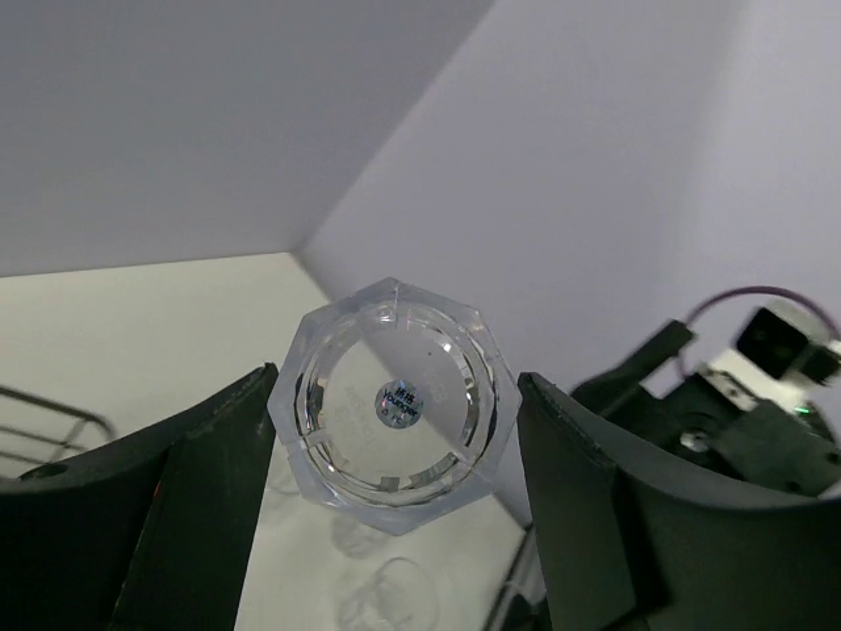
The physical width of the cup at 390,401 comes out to 2.5 inches.
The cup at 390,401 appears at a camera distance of 5.5 inches.
